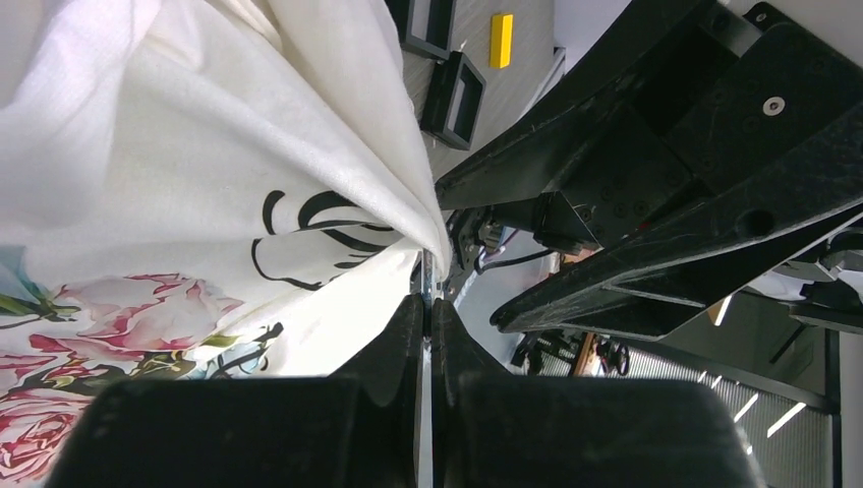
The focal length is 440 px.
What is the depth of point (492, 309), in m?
0.694
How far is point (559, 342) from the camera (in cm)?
382.7
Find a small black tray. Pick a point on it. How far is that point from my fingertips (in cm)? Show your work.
Where the fingertips would meet: at (422, 299), depth ≈ 14.9 cm
Small black tray: at (445, 102), depth ≈ 36.7 cm
Ahead = object depth − fingertip depth = 36.7 − 14.9 = 21.8 cm
Right of the fingertips ≈ 1.5 cm
Down from the fingertips ≈ -13.8 cm
Total distance = √(ahead² + right² + down²) = √(21.8² + 1.5² + (-13.8)²) = 25.8 cm
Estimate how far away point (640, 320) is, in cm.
17.5
